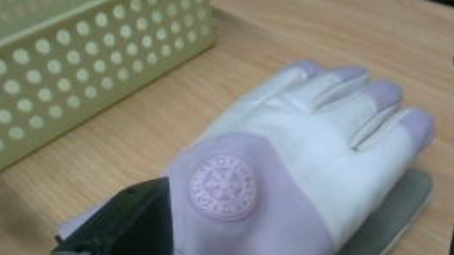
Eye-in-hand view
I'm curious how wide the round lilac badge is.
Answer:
1.0 inches
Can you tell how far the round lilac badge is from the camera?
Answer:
5.9 inches
